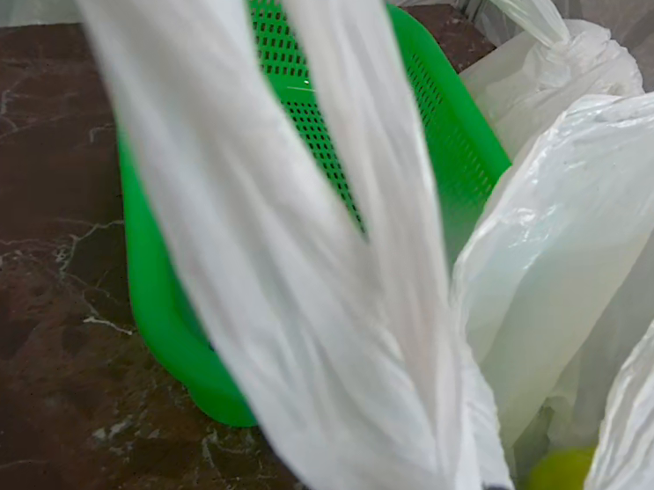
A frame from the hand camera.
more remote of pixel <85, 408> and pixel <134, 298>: pixel <85, 408>
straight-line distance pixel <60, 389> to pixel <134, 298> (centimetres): 10
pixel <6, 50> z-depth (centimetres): 53
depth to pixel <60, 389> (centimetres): 37
